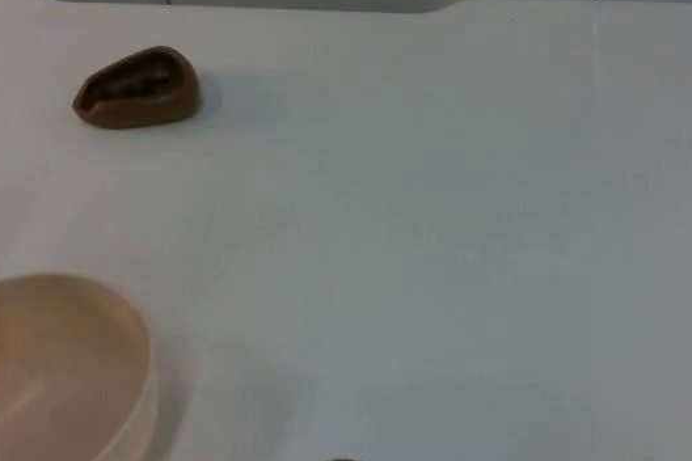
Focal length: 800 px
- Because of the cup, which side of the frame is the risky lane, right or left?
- Left.
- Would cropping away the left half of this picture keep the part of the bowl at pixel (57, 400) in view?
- No.
